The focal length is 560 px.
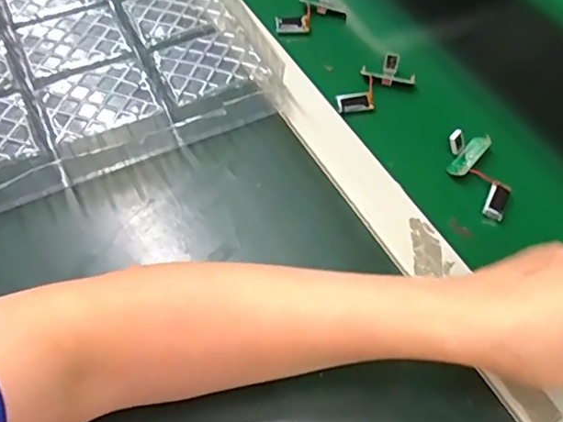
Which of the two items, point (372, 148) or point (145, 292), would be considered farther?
point (372, 148)

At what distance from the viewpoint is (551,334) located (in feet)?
0.866

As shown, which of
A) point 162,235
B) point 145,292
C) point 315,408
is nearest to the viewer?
point 145,292

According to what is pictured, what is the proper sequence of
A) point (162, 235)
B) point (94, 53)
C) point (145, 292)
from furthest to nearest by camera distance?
point (94, 53), point (162, 235), point (145, 292)

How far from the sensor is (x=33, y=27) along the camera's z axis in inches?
18.08

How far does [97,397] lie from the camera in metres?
0.284

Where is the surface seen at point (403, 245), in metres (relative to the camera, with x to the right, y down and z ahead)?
(0.086, 0.024, 0.388)

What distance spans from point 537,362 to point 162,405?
0.201 metres

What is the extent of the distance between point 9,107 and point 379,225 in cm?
27.5

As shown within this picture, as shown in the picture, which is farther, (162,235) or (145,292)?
(162,235)

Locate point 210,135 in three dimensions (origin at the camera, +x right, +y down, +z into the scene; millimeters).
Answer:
(-55, -60, 445)

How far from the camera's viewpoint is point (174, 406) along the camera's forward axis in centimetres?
31.9

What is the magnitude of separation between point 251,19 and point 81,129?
0.170 metres

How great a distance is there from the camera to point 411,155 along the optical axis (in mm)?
442

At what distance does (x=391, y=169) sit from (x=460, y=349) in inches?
7.48

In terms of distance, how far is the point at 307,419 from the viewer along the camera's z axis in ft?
1.075

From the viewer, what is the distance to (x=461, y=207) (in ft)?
1.369

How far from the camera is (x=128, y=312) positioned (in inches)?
10.58

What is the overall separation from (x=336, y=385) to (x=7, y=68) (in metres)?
0.335

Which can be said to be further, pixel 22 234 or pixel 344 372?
pixel 22 234

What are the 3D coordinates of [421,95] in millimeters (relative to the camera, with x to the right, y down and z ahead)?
(124, -102, 488)

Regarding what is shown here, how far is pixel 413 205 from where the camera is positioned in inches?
16.07

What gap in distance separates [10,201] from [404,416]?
0.302m
